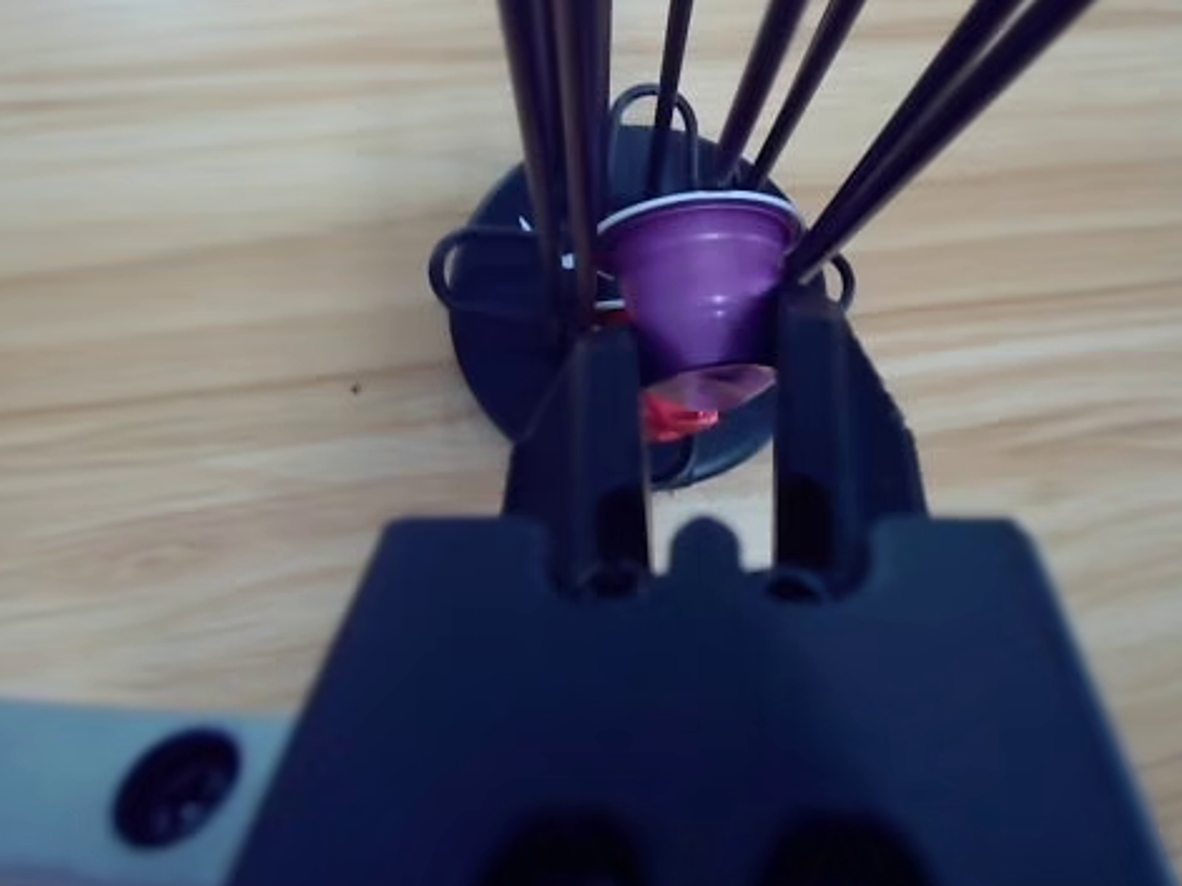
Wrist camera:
**Give me the width of the purple capsule, please. (in centimeters) A rough figure will do.**
3 cm

**The purple capsule seen at (698,267) is how far from the round black capsule stand seen at (488,340)?
[A] 11 cm [B] 5 cm**
[A]

